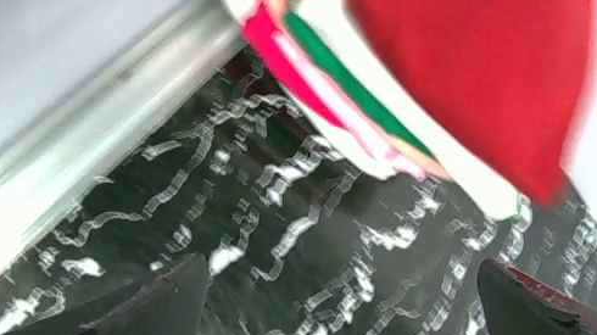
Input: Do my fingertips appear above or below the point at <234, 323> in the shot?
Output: above
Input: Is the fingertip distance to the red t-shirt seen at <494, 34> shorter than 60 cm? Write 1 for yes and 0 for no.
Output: 1
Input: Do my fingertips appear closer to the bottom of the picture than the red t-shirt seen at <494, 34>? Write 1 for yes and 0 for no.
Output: 1
